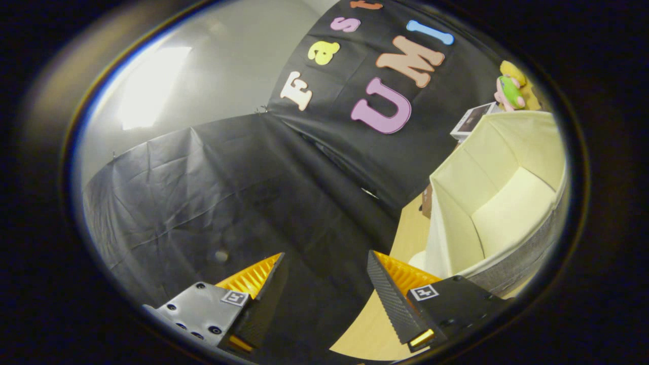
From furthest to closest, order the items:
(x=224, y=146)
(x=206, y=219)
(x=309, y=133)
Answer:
(x=309, y=133) → (x=224, y=146) → (x=206, y=219)

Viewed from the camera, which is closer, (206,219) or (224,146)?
(206,219)

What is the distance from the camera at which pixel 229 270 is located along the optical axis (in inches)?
16.94

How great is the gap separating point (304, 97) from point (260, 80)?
487 millimetres

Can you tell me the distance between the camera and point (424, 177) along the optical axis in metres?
0.835

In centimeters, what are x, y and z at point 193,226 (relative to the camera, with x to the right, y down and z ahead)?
(-51.7, 16.3, 46.1)

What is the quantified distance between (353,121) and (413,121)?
1.163 feet

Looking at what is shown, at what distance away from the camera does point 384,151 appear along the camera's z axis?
893 mm

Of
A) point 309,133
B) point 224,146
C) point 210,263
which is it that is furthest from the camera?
point 309,133

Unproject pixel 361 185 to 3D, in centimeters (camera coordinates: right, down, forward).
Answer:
(20.5, -2.7, 102.9)

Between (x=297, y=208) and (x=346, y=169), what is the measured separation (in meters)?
0.468

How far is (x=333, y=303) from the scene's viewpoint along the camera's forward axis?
0.474 metres

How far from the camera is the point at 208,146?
66.2 centimetres

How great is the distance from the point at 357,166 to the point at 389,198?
1.024 ft

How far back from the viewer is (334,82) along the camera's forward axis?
2.670 feet

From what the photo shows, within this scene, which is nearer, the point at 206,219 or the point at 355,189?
the point at 206,219

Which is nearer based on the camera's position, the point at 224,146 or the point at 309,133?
the point at 224,146

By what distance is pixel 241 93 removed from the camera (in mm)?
1010

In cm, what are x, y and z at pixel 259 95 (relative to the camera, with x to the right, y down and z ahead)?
(-57.8, -89.2, 107.8)

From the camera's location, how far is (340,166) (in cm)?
104.2

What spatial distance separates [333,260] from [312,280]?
0.133 m

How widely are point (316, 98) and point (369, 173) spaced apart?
0.656 meters

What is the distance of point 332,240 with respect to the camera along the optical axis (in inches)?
26.58
